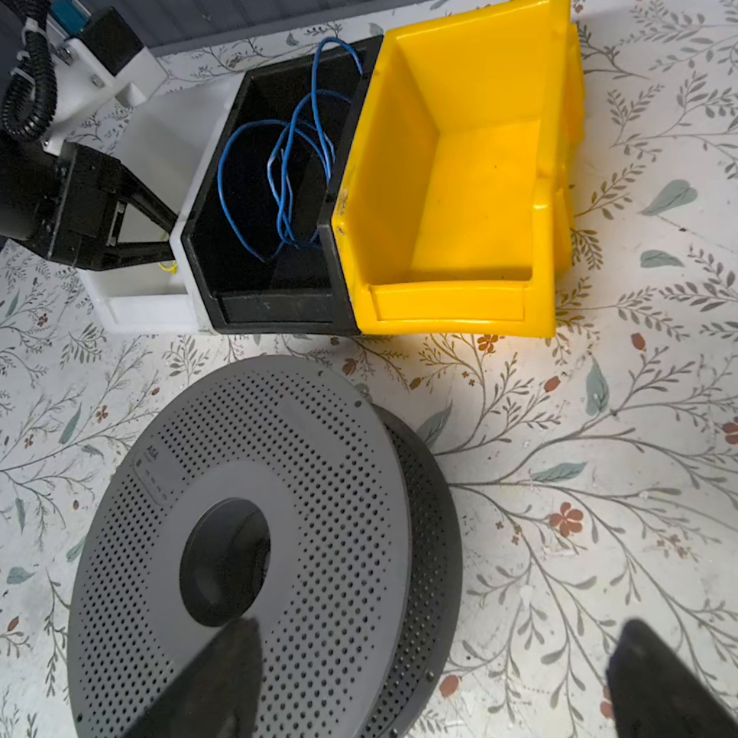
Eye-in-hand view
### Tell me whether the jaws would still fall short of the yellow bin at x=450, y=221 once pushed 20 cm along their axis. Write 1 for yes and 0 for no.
1

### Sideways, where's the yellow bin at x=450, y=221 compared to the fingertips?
Approximately 13 mm right.

